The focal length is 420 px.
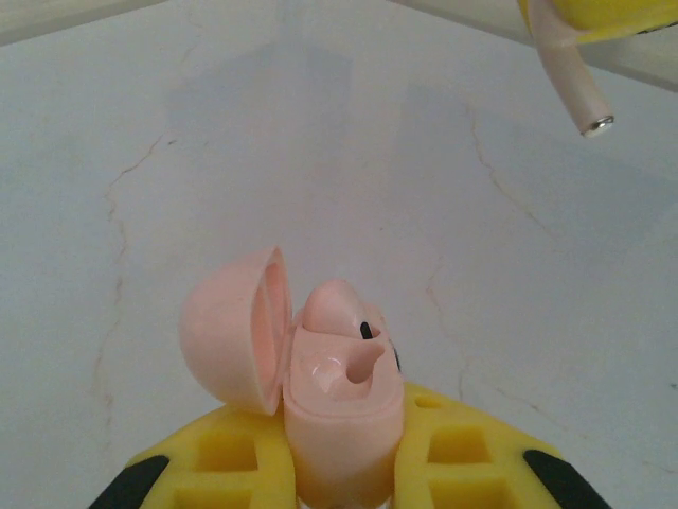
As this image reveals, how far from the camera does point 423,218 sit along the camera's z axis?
0.273m

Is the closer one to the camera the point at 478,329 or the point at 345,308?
the point at 345,308

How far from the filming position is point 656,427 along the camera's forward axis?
192 millimetres

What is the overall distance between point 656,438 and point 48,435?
263 mm

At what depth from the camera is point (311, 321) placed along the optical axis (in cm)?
8.7

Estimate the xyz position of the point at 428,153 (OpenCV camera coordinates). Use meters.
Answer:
(0.069, -0.077, 0.324)

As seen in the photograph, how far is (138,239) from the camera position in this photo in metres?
0.239

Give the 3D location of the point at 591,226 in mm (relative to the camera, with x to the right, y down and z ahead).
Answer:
(173, -18, 284)

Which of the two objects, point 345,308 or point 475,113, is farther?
point 475,113

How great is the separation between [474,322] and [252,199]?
0.154m

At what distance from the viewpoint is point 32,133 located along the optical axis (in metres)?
0.296

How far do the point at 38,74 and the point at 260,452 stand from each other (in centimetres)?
41.6

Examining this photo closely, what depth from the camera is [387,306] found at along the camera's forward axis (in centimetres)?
22.3

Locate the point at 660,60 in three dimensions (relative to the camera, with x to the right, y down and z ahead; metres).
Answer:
(0.374, -0.223, 0.482)

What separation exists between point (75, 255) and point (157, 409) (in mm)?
107

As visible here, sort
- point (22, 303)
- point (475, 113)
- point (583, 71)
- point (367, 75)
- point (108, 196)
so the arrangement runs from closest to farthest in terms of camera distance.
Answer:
point (583, 71)
point (22, 303)
point (108, 196)
point (475, 113)
point (367, 75)

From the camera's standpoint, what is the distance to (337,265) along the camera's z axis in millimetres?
239

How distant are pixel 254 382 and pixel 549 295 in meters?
0.221

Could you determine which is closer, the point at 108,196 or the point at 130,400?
the point at 130,400

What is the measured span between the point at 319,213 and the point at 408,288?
0.251 feet

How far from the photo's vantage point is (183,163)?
0.945 ft

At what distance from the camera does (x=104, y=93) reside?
33.9cm

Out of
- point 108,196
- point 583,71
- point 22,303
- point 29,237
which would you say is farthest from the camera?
point 108,196
